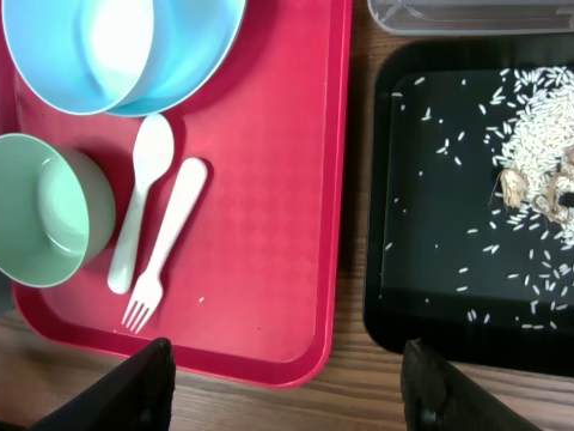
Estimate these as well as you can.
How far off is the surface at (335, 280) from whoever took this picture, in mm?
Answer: ~269mm
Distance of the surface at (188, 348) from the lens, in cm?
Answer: ~33.0cm
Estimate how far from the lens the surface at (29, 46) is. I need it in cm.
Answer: ~28.1cm
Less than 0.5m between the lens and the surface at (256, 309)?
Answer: Yes
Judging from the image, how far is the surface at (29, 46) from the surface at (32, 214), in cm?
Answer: ~14.1cm
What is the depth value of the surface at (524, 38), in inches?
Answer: ~8.5in
